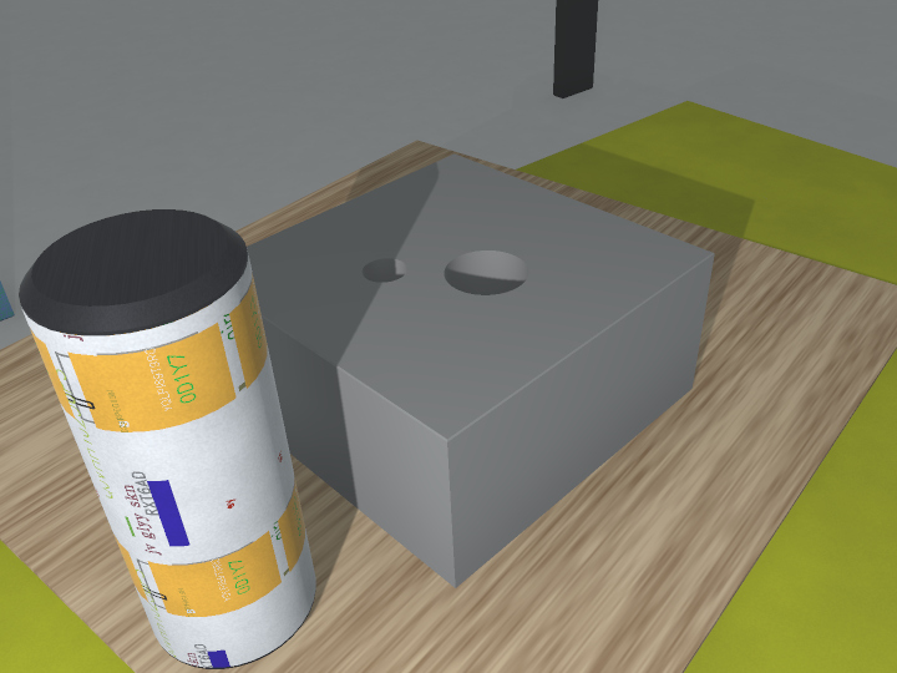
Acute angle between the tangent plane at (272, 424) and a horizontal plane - 90 degrees
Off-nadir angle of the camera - 54 degrees
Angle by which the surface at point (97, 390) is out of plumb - 0 degrees
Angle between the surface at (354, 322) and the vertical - 90 degrees
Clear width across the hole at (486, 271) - 3.2 cm
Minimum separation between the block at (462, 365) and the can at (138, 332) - 2.8 cm
